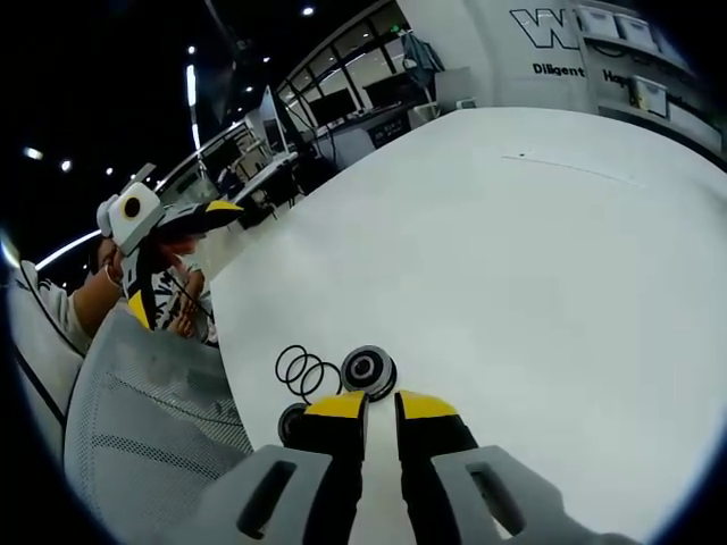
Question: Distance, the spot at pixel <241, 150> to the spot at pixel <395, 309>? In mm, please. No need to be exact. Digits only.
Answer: 3798

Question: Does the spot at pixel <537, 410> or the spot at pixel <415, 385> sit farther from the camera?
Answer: spot at pixel <415, 385>

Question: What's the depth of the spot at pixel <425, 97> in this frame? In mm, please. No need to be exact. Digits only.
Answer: 1850

